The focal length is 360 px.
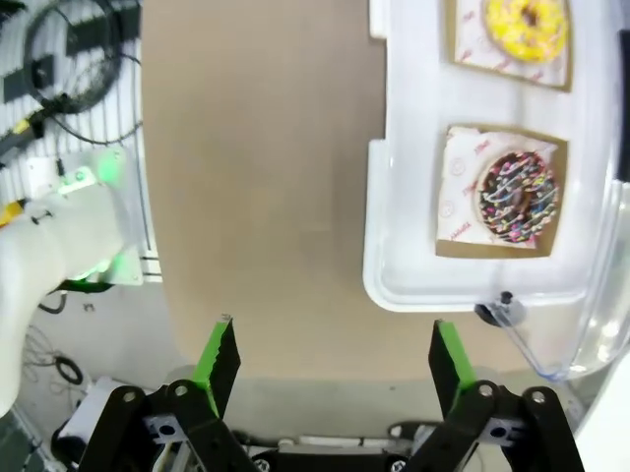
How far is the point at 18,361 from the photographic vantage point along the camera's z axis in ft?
0.942

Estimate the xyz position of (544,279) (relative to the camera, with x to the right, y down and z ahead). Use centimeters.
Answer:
(27.4, 4.3, 36.4)

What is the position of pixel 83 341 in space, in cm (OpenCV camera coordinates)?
(-132.3, 55.7, 167.8)

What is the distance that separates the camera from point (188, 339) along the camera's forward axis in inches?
17.19

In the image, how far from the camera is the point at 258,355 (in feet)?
1.444

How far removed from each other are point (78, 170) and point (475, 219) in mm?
582

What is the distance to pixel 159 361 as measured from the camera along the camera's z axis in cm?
166.4

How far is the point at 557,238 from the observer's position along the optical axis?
13.81 inches

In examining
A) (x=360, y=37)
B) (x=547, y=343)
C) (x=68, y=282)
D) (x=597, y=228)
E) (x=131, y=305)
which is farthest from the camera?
(x=131, y=305)

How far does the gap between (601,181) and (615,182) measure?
0.064 ft

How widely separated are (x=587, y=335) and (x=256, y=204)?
1.609 ft

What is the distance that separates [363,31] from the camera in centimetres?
30.2

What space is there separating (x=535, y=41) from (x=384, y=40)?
0.153 metres

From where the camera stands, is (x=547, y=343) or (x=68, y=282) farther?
(x=68, y=282)

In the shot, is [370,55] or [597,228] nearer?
[370,55]

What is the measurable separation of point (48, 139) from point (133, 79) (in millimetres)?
197

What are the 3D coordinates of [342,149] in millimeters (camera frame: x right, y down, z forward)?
(26, -93, 345)

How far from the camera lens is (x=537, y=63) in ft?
0.944

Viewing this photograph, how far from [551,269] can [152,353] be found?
179.2 cm

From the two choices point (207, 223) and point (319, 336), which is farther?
point (319, 336)

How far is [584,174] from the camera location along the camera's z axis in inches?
12.72

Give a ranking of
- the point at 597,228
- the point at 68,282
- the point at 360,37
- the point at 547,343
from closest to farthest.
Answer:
the point at 360,37 < the point at 597,228 < the point at 547,343 < the point at 68,282

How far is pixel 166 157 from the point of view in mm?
354
